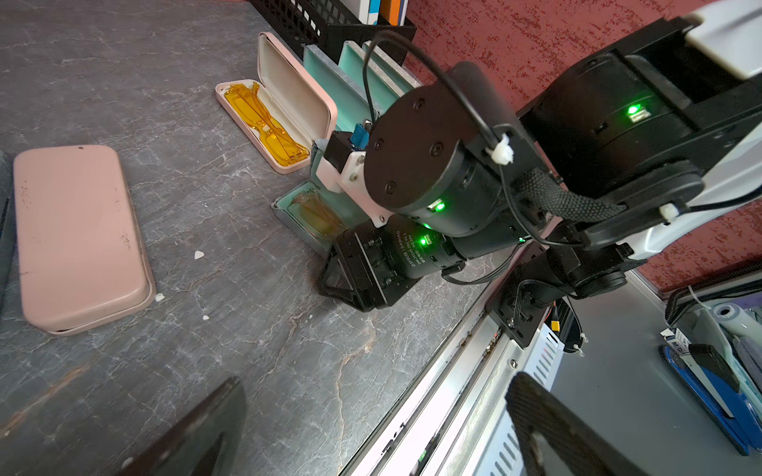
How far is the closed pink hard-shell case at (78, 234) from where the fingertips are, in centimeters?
Approximately 28.0 cm
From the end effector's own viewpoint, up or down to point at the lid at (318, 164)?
Up
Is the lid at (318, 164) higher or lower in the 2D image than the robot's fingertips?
Higher
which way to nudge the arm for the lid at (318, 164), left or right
Left
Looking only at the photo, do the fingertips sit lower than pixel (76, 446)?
No
